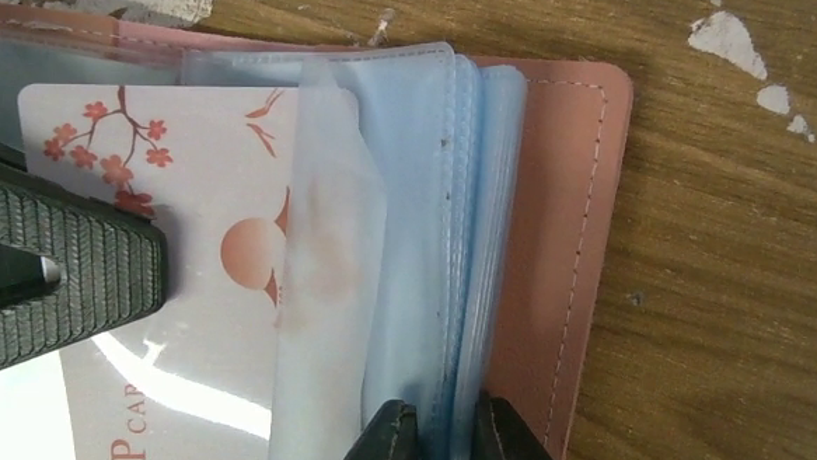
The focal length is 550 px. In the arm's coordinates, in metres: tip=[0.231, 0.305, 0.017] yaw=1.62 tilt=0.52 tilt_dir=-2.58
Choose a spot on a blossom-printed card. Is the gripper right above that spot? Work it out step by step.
Blossom-printed card: pixel (170, 390)
Where the gripper would land: (447, 430)
Error right in the picture ≈ -0.050 m
Error up in the picture ≈ 0.006 m
Picture right, in the arm's axes = (cos(yaw), sin(yaw)) = (cos(1.62), sin(1.62)) = (-0.049, 0.999)
Picture up, in the arm's axes = (-sin(yaw), cos(yaw)) = (-0.999, -0.049)
Move = error right × picture right + error up × picture up = -0.050 × (-0.049, 0.999) + 0.006 × (-0.999, -0.049) = (-0.004, -0.050) m
Target = tip + move = (0.231, 0.305) + (-0.004, -0.050) = (0.227, 0.255) m
Distance to move = √((-0.004)² + (-0.050)²) = 0.050 m
Lined up (within 0.02 m)? 0.050 ≥ 0.02, so no
